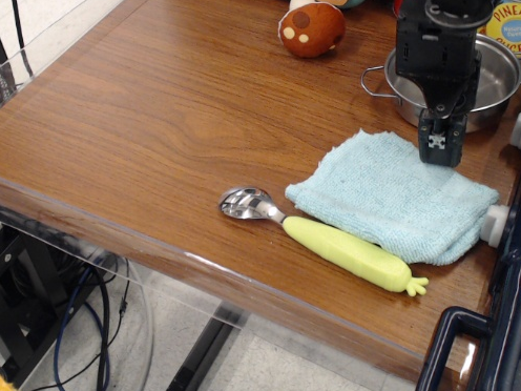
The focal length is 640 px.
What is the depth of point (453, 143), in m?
0.412
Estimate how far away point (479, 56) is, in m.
0.447
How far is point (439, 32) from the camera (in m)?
0.388
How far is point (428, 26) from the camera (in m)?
0.388
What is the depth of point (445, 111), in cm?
38.9
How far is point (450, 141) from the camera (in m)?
0.412
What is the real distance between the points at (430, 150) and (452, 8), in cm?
10.3
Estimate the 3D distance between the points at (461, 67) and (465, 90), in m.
0.067
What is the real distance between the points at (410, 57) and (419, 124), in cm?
4.4
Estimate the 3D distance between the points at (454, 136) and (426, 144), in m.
0.029
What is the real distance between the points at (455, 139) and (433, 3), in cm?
8.7
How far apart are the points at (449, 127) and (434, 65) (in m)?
0.041
